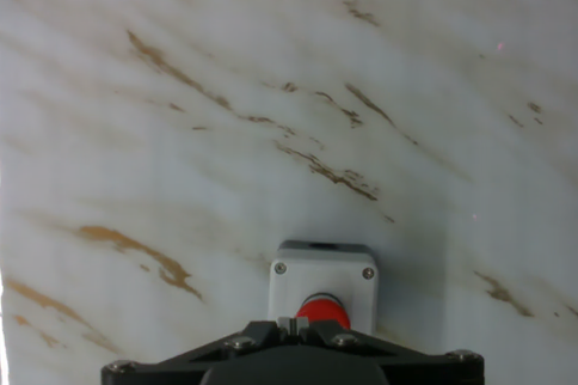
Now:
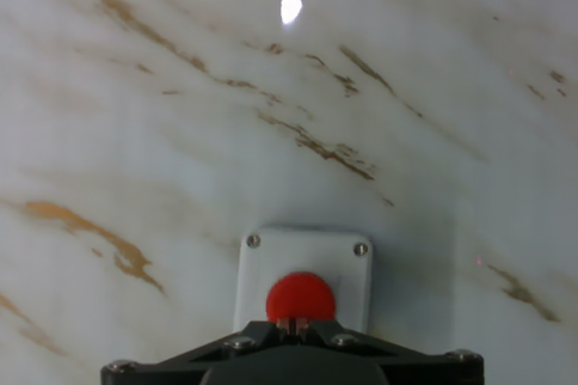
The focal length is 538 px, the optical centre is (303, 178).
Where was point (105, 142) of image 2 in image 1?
[145, 173]
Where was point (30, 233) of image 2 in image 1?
[85, 252]
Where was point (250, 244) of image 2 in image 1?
[277, 270]
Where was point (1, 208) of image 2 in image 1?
[59, 232]
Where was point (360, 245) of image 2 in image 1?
[367, 270]
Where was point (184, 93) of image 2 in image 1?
[211, 129]
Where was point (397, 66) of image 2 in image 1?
[396, 101]
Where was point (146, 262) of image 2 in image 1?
[186, 275]
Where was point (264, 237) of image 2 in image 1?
[289, 264]
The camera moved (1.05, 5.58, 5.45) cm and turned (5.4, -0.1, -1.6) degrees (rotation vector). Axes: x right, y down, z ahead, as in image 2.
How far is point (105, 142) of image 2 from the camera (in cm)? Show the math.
Match in image 1: (145, 173)
Lens distortion: small
Corrected for the turn = (145, 173) rotated by (-5.4, 0.1, 1.6) degrees = (145, 219)
Parallax in y = 219 - 142 = 77 px
Pixels from centre = 219 - 178 = 41 px
Depth = (focal length * move down - pixels from centre * move ahead) / parallax = (538 * 5.58 - 41 * 5.45) / 77 = (3002.04 - 223.45) / 77 = 2778.59 / 77 = 36.1 cm
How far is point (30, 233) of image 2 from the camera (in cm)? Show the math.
Match in image 1: (85, 252)
Lens distortion: small
Corrected for the turn = (85, 252) rotated by (-5.4, 0.1, 1.6) degrees = (80, 298)
Parallax in y = 298 - 233 = 65 px
Pixels from centre = 298 - 178 = 120 px
Depth = (focal length * move down - pixels from centre * move ahead) / parallax = (538 * 5.58 - 120 * 5.45) / 65 = (3002.04 - 654) / 65 = 2348.04 / 65 = 36.1 cm
